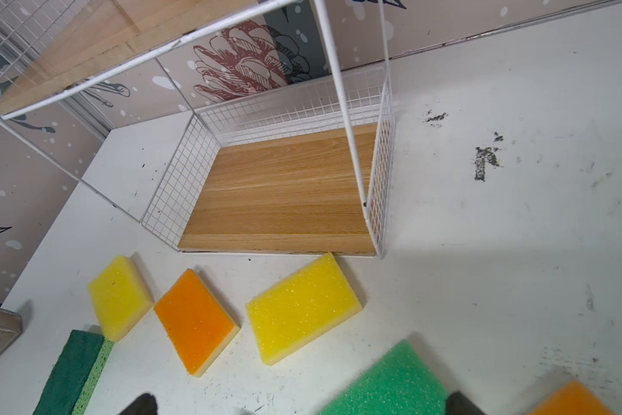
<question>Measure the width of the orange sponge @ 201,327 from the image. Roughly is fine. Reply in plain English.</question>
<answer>A grasp on the orange sponge @ 201,327 requires a jaw opening of about 0.07 metres.</answer>
